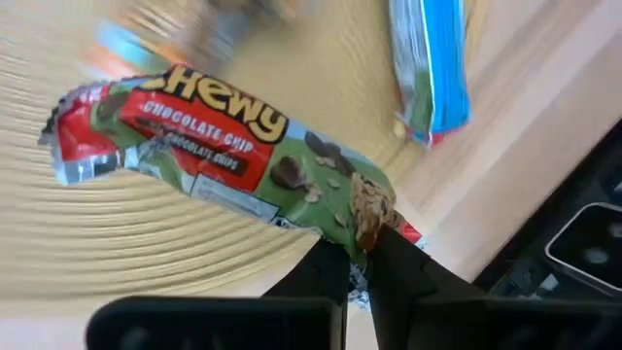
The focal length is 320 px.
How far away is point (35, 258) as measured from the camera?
0.129m

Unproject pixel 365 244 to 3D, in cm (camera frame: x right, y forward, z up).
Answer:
(1.4, 8.2, -1.7)

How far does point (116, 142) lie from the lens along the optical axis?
7.1 cm

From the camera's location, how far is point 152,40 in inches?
4.89

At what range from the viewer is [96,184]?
0.433ft

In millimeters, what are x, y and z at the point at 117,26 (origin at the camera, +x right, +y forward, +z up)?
(-79, 125, 61)

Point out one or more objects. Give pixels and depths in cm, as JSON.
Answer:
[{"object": "green chocolate chip bar", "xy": [223, 160], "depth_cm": 7.2}]

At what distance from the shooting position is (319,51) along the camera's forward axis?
0.148 m

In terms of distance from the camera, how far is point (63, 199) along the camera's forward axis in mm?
129

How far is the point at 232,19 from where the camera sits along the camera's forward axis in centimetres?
12.0

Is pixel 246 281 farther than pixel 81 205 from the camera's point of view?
Yes

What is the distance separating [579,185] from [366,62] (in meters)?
0.161

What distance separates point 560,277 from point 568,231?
0.096 feet

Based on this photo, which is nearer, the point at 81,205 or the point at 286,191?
the point at 286,191

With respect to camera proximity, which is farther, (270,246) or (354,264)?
(270,246)

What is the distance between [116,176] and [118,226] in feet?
0.071

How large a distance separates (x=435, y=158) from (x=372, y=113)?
46 millimetres

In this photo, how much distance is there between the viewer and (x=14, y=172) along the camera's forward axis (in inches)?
4.89
